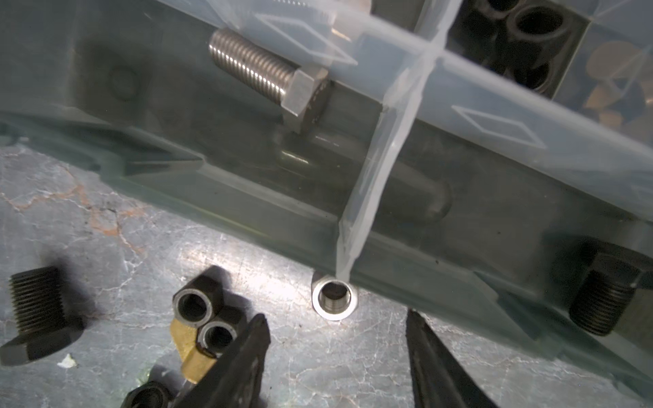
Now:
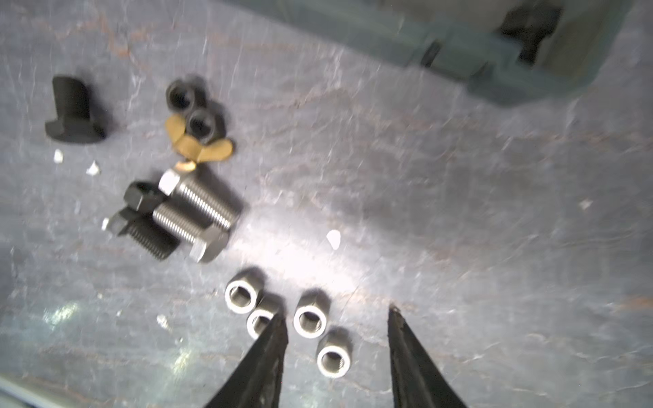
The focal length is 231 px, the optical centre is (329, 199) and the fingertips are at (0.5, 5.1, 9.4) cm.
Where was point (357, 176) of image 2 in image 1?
[405, 379]
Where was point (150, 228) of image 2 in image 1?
out of view
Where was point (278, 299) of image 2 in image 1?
out of view
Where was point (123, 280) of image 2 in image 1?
out of view
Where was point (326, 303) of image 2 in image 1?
out of view
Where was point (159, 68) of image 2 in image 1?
[160, 253]
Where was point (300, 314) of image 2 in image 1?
out of view
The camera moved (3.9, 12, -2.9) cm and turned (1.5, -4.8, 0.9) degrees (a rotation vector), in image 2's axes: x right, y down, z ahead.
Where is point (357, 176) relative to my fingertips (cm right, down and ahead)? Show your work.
In image 1: (405, 379)
Lens distortion: small
Without the rotation = (405, 379) rotated by (-1.5, 4.8, -0.9) degrees = (432, 394)
Shift in y = 394 − 176 = 218 px
Pixels from centre = 394 − 199 = 195 px
Depth = (focal length × move down − pixels from centre × move ahead) / shift = (231 × 12 − 195 × (-2.9)) / 218 = (2772 − (-565.5)) / 218 = 3337.5 / 218 = 15.3 cm
Right of the camera = (x − centre x) × depth / focal length = (357 − 329) × 15.3 / 231 = 1.9 cm
Down from the camera = (y − centre y) × depth / focal length = (176 − 199) × 15.3 / 231 = -1.5 cm
From the fingertips = (right, down, depth) − fingertips = (1.9, -1.5, 15.3) − (0.5, 5.1, 9.4) = (1.4, -6.6, 5.9) cm
Between the fingers? no
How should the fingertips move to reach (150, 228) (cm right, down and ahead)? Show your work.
In image 1: out of view, so can't triangulate
Depth ≈ 16.7 cm
Right of the camera ≈ -13.1 cm
Down from the camera ≈ 2.0 cm
From the fingertips = (right, down, depth) − fingertips = (-13.1, 2.0, 16.7) − (0.5, 5.1, 9.4) = (-13.6, -3.1, 7.3) cm
Between the fingers? no
